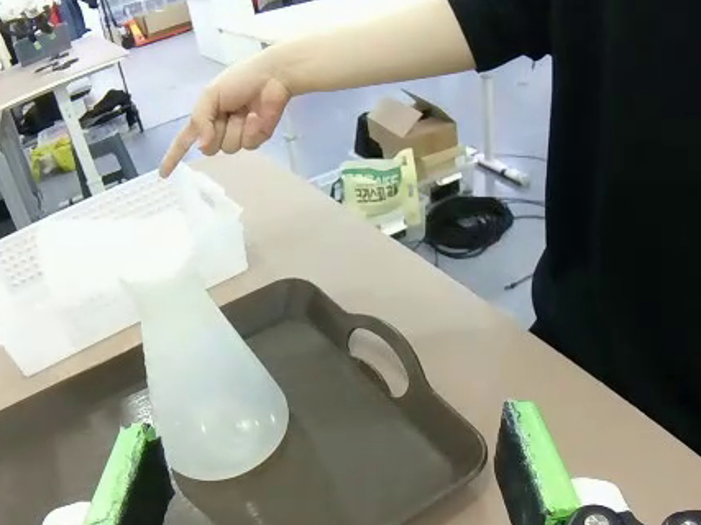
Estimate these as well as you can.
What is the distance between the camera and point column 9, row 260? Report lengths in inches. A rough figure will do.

~26 inches

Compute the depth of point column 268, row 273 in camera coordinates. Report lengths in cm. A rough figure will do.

~63 centimetres

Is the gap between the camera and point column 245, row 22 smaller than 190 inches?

yes

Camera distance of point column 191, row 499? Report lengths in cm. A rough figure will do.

~40 centimetres

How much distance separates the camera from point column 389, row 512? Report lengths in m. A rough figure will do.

~0.37 metres

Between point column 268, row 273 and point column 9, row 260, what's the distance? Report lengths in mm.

~334 millimetres

